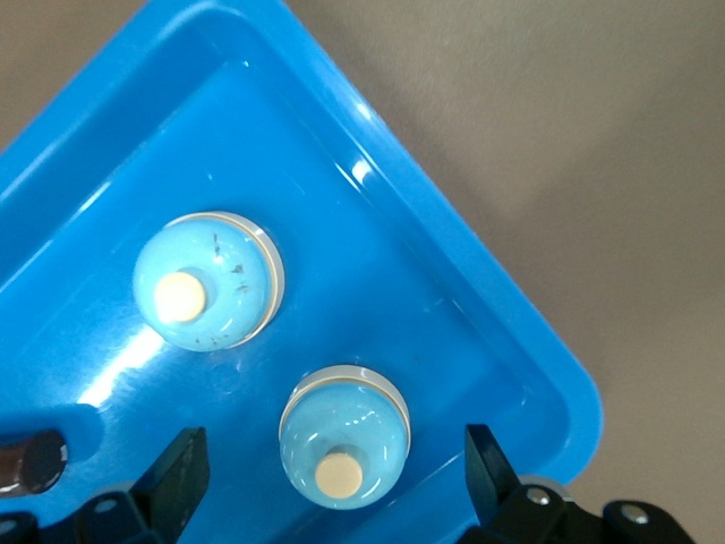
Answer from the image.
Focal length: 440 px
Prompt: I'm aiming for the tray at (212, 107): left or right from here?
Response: left

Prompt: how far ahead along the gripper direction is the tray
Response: 2.0 inches

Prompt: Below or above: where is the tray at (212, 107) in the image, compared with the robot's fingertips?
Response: above

